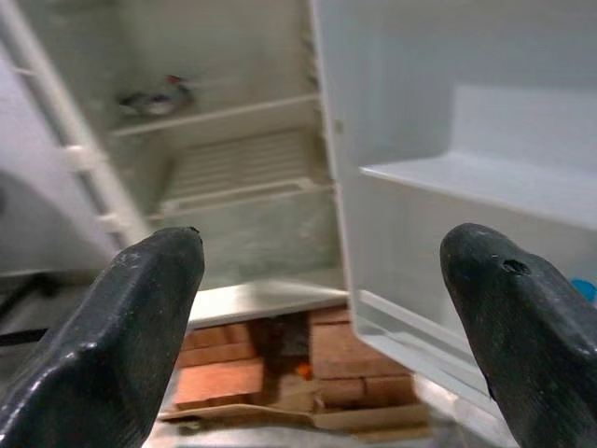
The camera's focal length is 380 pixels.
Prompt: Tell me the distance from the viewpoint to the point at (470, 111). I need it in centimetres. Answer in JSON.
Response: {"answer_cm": 39.9}

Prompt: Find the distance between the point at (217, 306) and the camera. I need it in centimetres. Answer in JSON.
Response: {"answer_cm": 83.3}

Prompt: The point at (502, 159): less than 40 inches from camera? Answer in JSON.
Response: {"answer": true}

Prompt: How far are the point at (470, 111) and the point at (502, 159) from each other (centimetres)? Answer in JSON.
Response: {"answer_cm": 6.1}

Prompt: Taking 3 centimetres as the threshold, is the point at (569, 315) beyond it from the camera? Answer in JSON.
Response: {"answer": true}

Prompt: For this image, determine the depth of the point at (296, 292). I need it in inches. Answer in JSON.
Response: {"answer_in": 33.1}

